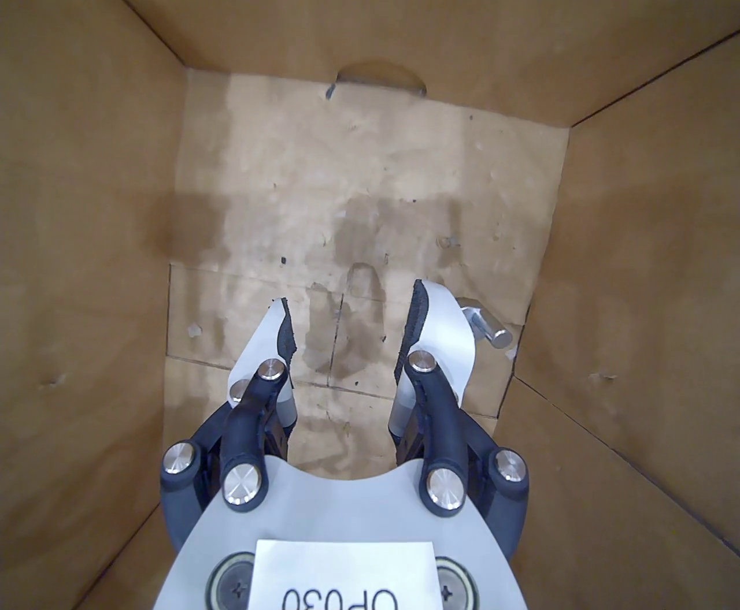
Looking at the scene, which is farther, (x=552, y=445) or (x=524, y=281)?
(x=524, y=281)

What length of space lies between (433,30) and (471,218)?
89mm

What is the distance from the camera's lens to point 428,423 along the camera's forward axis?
2.82 inches

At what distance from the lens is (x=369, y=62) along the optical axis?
13.1 cm

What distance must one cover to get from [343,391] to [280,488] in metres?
0.111

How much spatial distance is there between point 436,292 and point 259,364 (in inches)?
2.57

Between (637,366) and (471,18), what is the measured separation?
0.147m

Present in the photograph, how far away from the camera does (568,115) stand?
0.134 meters

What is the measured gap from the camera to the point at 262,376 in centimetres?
8.7

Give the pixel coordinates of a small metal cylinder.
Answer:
(487, 330)

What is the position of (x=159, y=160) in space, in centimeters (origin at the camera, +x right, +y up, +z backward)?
(-10.2, 7.6, -15.0)

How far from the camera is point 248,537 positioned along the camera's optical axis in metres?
0.064

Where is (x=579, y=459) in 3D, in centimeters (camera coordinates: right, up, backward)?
(10.4, -7.1, -11.4)

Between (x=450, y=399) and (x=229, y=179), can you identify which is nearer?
(x=450, y=399)

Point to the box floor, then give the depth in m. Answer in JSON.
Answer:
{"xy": [371, 190], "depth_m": 0.158}

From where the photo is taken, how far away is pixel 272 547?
0.062 meters

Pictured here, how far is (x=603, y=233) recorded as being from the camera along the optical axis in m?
0.119

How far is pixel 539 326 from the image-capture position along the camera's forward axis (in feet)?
0.502

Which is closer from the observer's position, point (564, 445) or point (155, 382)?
point (564, 445)
